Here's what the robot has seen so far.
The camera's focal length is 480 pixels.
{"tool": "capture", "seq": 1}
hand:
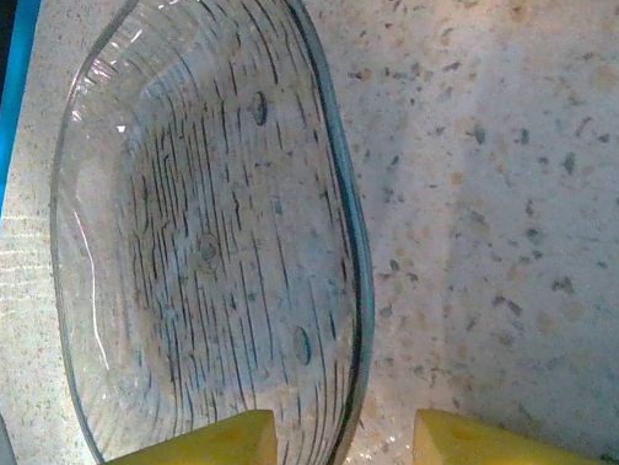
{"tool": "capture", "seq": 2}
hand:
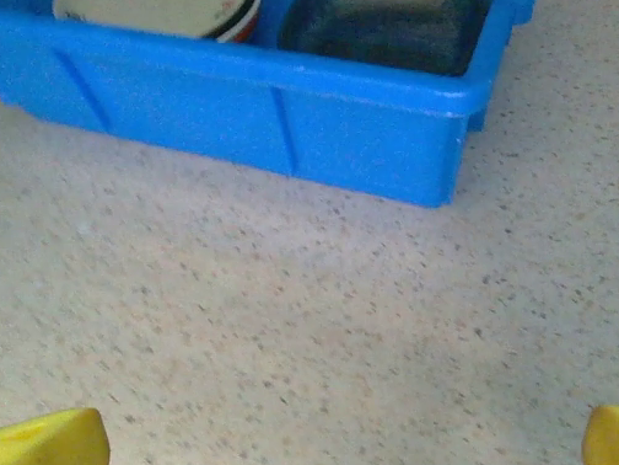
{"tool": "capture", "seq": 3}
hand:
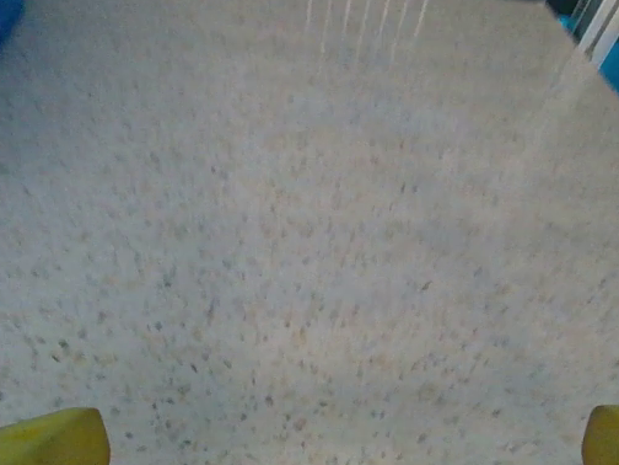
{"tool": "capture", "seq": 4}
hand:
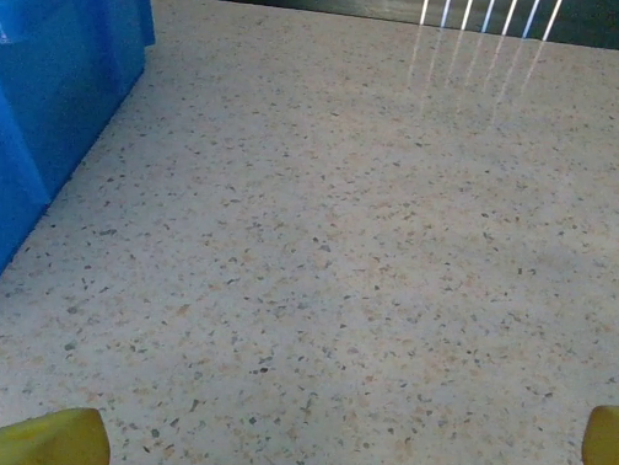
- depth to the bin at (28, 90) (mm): 198
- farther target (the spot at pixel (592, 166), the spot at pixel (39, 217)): spot at pixel (592, 166)
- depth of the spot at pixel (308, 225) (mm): 240
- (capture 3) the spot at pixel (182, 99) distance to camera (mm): 285
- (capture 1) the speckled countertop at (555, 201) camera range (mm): 77
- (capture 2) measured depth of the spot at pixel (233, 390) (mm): 241
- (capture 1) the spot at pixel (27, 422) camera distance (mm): 279
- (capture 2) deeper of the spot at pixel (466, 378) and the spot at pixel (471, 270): spot at pixel (471, 270)
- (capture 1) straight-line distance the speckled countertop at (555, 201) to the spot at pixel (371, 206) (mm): 39
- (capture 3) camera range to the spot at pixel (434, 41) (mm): 380
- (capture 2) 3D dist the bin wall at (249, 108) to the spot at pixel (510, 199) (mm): 163
